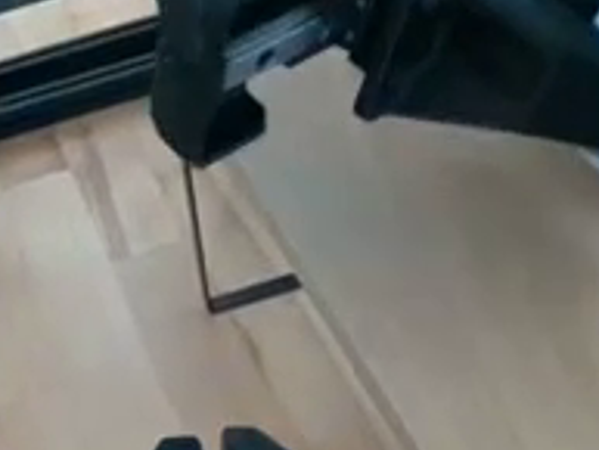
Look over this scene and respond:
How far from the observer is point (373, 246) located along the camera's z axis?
0.335 meters

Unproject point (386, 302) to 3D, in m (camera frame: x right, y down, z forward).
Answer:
(0.025, 0.024, 0.314)

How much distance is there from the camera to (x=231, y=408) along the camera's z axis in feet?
1.568

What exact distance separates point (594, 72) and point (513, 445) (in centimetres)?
9.4

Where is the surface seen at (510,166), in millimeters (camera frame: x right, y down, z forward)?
(69, -19, 363)

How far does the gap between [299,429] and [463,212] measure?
163 mm

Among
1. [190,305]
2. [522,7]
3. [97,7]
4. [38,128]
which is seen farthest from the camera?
[97,7]

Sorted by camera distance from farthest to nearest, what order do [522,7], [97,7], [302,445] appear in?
[97,7] > [302,445] > [522,7]

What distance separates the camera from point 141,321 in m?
0.529

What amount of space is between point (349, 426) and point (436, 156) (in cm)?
15.0

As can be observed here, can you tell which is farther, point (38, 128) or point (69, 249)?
point (38, 128)

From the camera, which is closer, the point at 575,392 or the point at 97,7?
the point at 575,392

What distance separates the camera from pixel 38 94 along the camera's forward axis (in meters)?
0.697

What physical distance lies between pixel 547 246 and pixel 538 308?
2.8 cm

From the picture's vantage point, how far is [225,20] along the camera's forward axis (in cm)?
23.4

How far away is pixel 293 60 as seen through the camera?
0.891 feet

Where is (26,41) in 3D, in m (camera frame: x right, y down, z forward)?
(-0.212, -0.143, 0.780)

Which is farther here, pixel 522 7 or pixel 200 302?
pixel 200 302

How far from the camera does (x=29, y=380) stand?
1.640 ft

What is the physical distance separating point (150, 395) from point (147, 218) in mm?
142

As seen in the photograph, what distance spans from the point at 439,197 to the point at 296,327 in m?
0.182

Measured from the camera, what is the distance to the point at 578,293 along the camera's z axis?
1.026 feet

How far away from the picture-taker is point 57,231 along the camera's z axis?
1.957 ft
